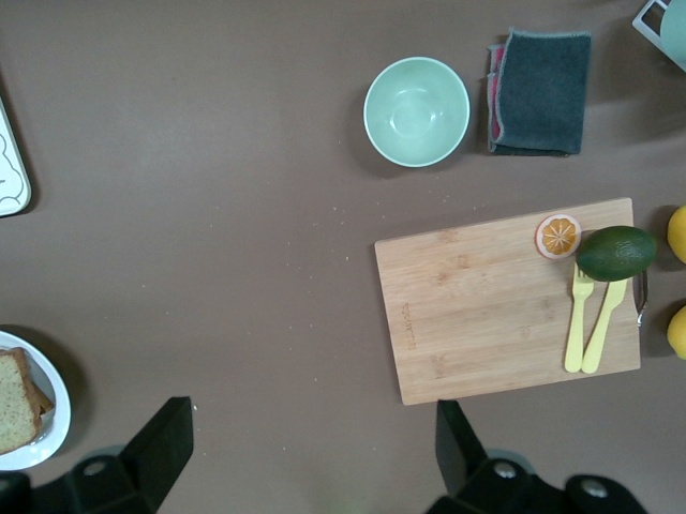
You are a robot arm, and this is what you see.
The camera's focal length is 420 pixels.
Q: Which way should the cutting board at [479, 305] slide to reach the farther side edge of the photo, left or right?
A: left
Q: With x increasing rightward, is the step dx from the plate at [46, 377] to the image centre positive?
A: yes
